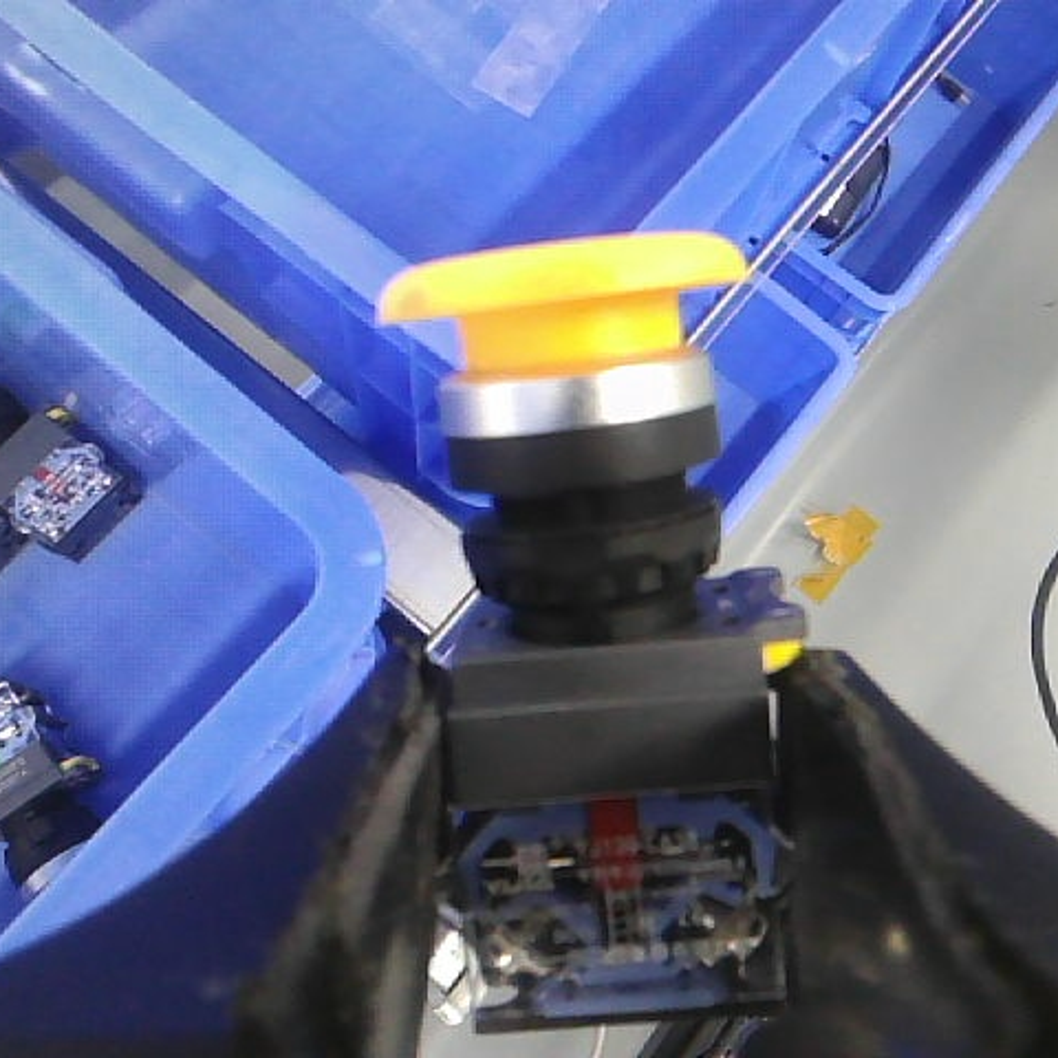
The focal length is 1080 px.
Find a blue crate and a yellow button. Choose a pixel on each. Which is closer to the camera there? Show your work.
Blue crate: at (203, 644), depth ≈ 38.6 cm
Yellow button: at (571, 307), depth ≈ 10.6 cm
Compare the depths: 10.6 < 38.6
Closer to the camera: yellow button
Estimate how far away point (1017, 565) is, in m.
1.184
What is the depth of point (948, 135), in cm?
114.4
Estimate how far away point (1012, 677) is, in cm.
113.9
